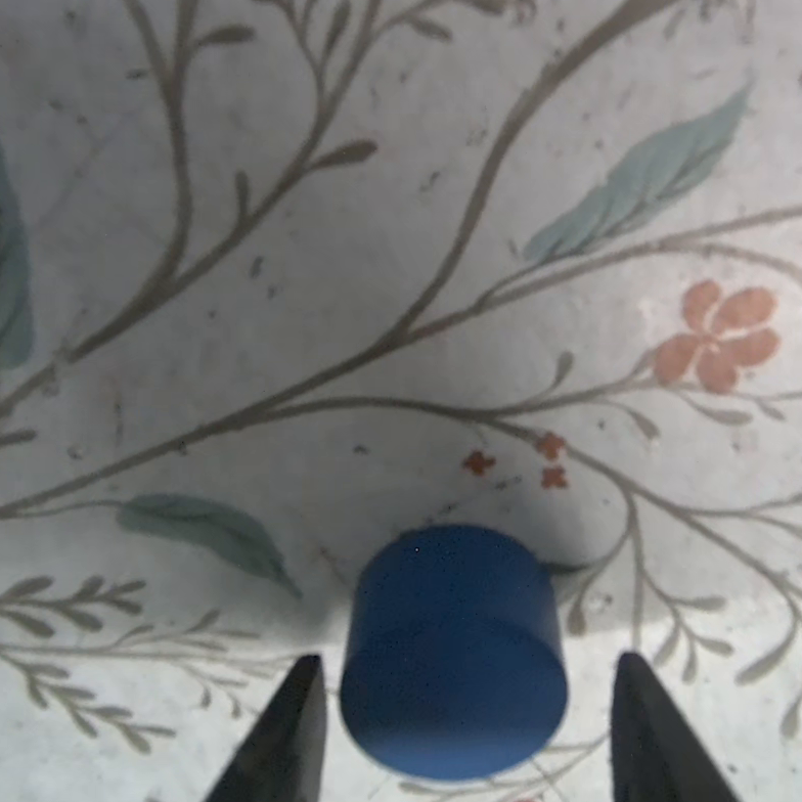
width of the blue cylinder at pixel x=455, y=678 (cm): 2.7
